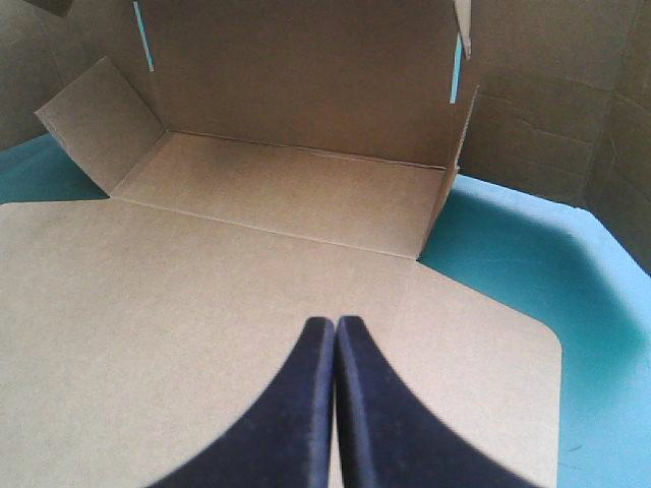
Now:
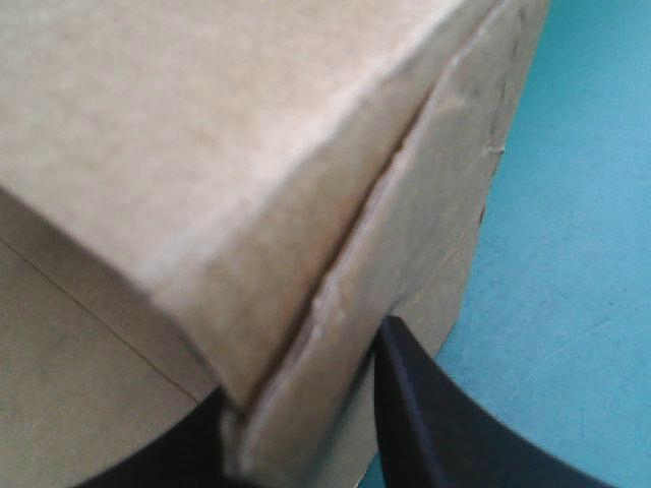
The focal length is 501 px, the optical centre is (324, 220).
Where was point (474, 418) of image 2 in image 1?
on the gripper
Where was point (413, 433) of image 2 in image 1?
on the gripper
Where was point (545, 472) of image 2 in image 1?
on the gripper
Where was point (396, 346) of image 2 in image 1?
on the gripper
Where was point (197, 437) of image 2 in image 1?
on the gripper
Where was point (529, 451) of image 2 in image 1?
on the gripper
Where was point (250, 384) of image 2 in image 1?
on the gripper
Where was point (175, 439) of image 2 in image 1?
on the gripper
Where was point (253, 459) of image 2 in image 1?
on the gripper
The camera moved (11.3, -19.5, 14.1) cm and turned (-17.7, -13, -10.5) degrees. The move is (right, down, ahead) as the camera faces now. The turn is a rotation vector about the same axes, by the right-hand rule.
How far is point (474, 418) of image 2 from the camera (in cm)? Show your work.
Same point in image 1: it moves with the camera, so can't triangulate
Depth by eye: about 7.7 cm
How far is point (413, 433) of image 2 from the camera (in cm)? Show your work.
Same point in image 1: it moves with the camera, so can't triangulate
Depth by eye: about 7.3 cm
